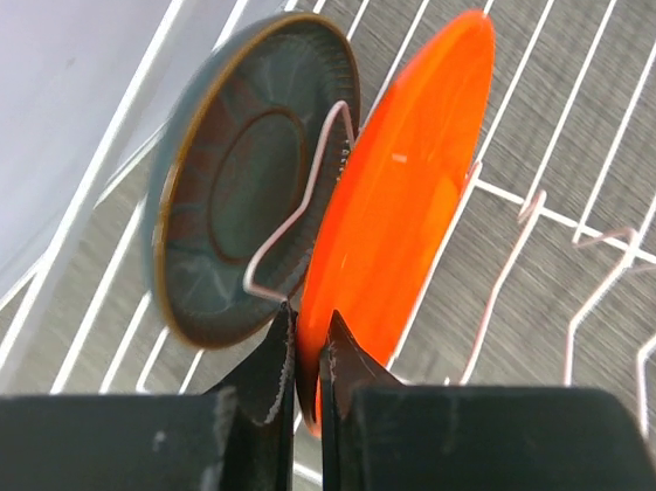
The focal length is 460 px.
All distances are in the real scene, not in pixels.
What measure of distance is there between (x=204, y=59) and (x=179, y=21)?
2.3 centimetres

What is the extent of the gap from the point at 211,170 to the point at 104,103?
0.138 metres

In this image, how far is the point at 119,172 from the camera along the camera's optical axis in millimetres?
265

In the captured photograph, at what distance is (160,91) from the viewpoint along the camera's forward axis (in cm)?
26.9

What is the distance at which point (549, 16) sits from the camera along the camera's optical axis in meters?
0.269

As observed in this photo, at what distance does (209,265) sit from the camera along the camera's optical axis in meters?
0.175

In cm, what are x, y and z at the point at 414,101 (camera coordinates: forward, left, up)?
(11.8, -2.2, 3.7)

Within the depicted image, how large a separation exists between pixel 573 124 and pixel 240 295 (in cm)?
20.9

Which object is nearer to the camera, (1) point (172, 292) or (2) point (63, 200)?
(1) point (172, 292)

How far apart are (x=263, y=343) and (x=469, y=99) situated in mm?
132

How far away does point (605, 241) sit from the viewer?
0.256 m

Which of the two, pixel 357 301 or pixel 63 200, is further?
pixel 63 200

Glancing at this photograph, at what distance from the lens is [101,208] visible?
263mm

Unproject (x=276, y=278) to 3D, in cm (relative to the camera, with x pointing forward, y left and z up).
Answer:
(22.6, 2.5, -1.7)

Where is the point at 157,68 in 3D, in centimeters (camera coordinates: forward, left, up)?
(26.3, 9.8, 10.1)

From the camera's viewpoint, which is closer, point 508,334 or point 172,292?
point 172,292

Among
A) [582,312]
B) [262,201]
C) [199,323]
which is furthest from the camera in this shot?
[582,312]

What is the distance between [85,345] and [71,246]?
0.058 m

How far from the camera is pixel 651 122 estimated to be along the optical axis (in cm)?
26.2

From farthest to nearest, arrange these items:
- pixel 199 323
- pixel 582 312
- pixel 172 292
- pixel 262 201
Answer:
pixel 582 312
pixel 262 201
pixel 199 323
pixel 172 292

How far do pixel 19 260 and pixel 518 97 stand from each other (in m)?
0.303

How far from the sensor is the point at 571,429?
3.3 cm

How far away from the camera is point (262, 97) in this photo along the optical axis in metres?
0.167
